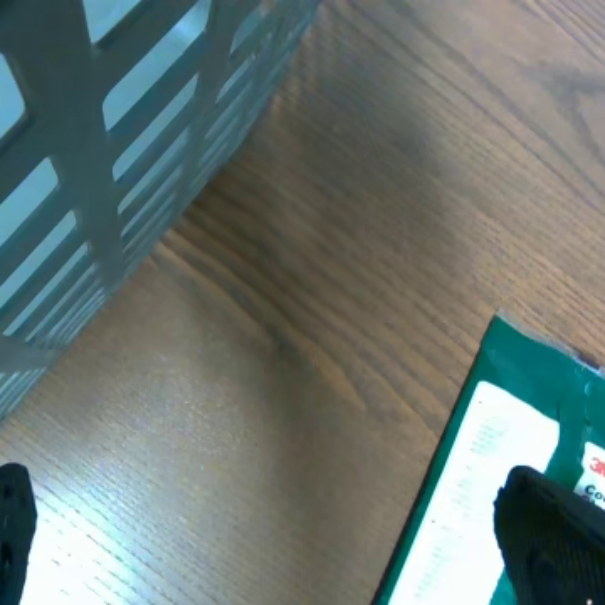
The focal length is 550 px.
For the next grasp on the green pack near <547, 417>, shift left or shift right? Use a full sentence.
To line up with the green pack near <547, 417>, the gripper must shift right.

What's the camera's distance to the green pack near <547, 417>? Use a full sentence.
In this image, the depth of the green pack near <547, 417> is roughly 304mm.

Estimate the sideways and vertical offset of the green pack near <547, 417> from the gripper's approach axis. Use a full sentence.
The in-plane displacement from the gripper axis to the green pack near <547, 417> amounts to 161mm to the right and 119mm down.

